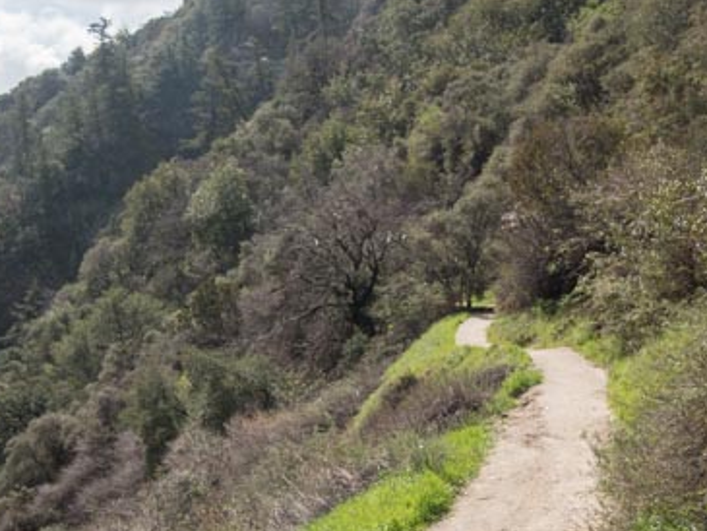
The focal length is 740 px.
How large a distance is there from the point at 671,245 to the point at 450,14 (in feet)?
222

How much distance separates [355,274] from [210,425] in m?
8.20

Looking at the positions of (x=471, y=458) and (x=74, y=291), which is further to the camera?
(x=74, y=291)

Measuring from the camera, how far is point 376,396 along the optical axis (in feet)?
57.3

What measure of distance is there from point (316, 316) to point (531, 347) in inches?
501

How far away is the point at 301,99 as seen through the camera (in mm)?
82841

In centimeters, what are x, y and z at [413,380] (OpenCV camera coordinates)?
(117, 268, 1647)

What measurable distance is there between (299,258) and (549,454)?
21212 mm

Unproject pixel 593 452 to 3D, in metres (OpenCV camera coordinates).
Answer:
(2.76, 2.31, 9.03)

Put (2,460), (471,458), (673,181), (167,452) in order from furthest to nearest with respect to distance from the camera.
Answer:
(2,460) → (167,452) → (673,181) → (471,458)

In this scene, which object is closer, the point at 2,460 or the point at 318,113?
the point at 2,460

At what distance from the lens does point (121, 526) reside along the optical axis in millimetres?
19529

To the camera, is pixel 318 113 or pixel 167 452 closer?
pixel 167 452

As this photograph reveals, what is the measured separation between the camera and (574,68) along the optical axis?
3804 cm

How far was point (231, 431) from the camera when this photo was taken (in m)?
23.3

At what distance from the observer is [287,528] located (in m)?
9.57

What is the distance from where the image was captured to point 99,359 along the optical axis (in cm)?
5021

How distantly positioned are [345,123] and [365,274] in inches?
1490

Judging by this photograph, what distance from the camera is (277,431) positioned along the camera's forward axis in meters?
20.1

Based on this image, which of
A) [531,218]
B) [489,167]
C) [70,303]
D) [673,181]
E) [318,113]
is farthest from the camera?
[318,113]

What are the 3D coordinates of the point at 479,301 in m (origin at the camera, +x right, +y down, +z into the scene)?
(4.43, 1.62, 28.89)

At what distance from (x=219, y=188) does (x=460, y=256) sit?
29853 millimetres

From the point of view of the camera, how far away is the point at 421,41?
72.8 metres
